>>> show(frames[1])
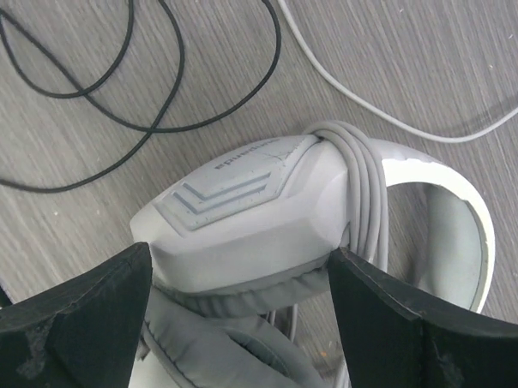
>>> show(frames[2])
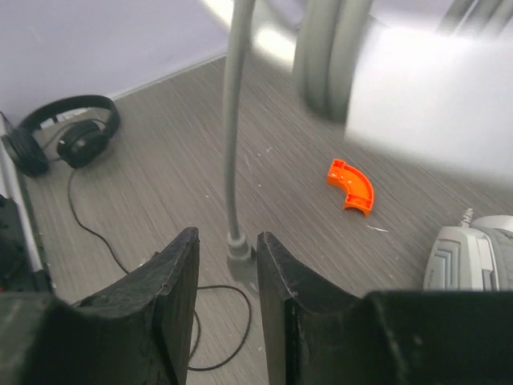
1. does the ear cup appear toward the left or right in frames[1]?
Right
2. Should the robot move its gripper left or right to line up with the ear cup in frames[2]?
Left
